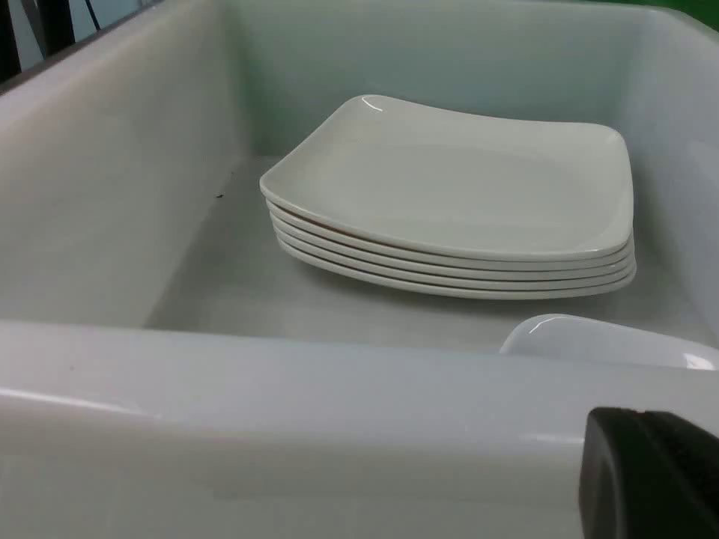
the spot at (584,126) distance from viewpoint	54 centimeters.
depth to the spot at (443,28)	57 centimeters.
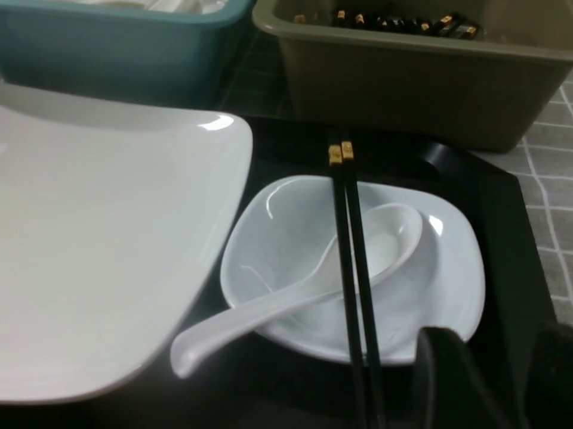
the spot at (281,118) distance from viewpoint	44 centimeters.
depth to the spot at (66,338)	27 centimeters.
